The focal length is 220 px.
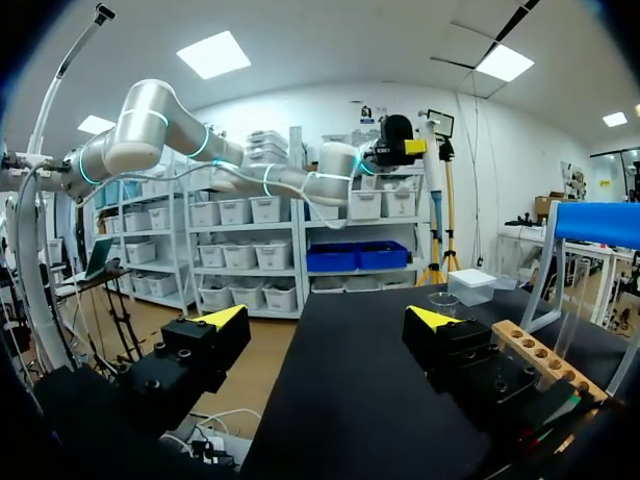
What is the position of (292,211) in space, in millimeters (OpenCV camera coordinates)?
(-228, -236, 1831)

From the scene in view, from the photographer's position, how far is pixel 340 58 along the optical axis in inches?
66.20

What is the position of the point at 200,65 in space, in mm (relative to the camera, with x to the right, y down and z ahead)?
(-1218, -1709, 1406)

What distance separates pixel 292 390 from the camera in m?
0.274

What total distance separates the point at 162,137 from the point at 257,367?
1475mm

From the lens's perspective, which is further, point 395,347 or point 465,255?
point 465,255

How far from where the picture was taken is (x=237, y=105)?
2.284 m

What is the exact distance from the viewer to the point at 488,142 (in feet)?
6.633

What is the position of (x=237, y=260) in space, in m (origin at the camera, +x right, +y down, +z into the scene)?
(-0.765, 0.197, 1.941)

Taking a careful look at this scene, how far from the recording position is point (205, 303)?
201.3cm

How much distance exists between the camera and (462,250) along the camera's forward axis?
2.194 m

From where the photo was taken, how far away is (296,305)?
1.994m

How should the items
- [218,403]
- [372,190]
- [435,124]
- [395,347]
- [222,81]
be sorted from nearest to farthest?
[435,124]
[395,347]
[218,403]
[372,190]
[222,81]

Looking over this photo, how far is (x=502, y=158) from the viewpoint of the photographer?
2021 millimetres

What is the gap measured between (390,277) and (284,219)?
122.2cm

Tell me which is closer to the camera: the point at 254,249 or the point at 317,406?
the point at 317,406

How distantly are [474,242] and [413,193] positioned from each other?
4.074 feet

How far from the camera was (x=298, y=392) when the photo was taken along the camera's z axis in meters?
0.272

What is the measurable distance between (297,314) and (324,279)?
0.446m

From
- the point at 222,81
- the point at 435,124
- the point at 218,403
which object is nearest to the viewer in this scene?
the point at 435,124

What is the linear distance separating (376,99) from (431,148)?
240.0 cm

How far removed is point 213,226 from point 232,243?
19.80 inches
